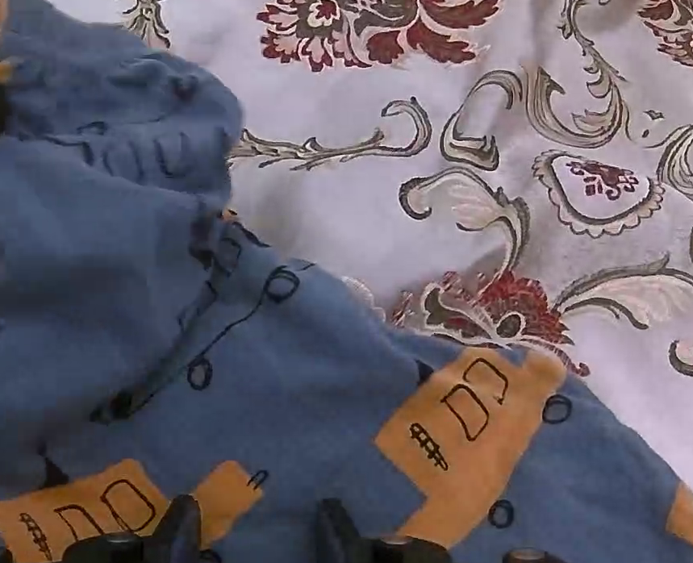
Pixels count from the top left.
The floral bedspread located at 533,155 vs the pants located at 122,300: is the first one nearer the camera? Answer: No
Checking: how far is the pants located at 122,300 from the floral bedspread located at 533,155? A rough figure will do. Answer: 22 cm
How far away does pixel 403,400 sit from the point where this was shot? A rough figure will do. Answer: 18 cm
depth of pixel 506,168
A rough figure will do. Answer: 28 cm
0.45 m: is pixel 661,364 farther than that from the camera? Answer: No
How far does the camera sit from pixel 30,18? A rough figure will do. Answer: 15 cm
